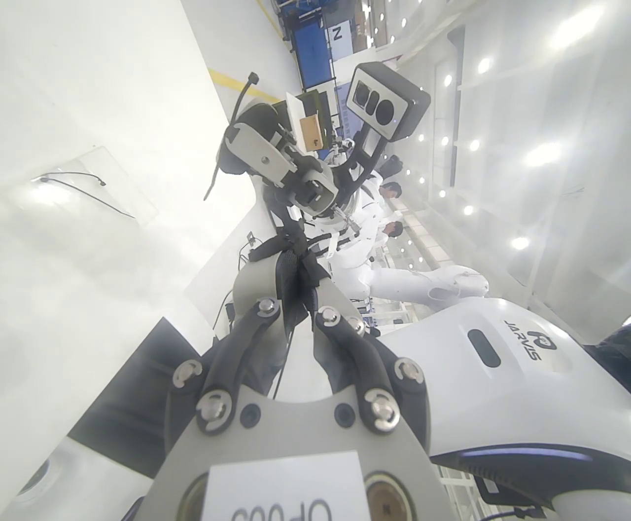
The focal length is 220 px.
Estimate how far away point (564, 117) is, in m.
3.085
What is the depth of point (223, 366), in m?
0.072
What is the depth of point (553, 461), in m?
0.278
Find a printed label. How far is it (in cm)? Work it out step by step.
Location: (282, 485)
Edge pixels: (205, 485), (364, 485)
Apparent size = 364 − 205 = 159 px
Physical size ≈ 3.4 cm
Distance from the camera = focal length × physical size ÷ apparent size = 220 × 3.4 ÷ 159 = 4.7 cm
